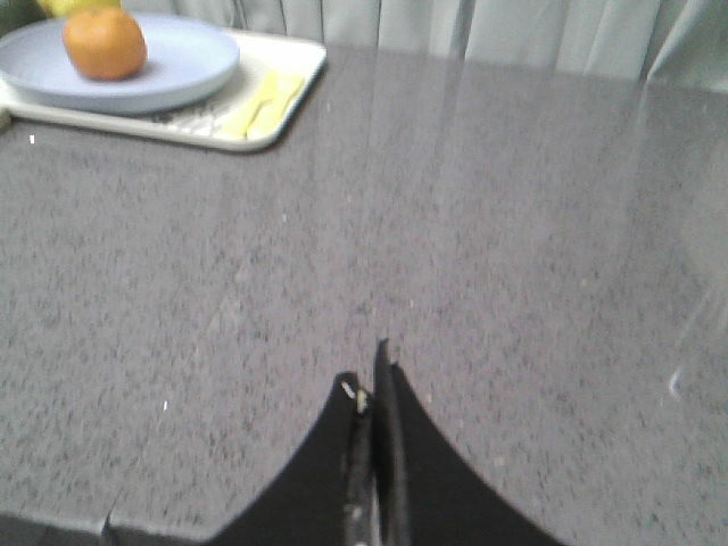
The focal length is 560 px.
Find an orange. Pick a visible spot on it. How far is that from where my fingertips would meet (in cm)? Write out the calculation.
Where the fingertips would meet: at (374, 413), depth ~ 11.7 cm
Orange: at (105, 42), depth ~ 52.3 cm
Ahead = object depth - fingertip depth = 52.3 - 11.7 = 40.6 cm
Right of the fingertips ~ -23.9 cm
Down from the fingertips ~ -23.3 cm
Distance = sqrt(ahead**2 + right**2 + down**2) = sqrt(40.6**2 + (-23.9)**2 + (-23.3)**2) = 52.6 cm
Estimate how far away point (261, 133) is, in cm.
48.6
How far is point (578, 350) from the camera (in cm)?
32.6
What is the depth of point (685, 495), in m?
0.258
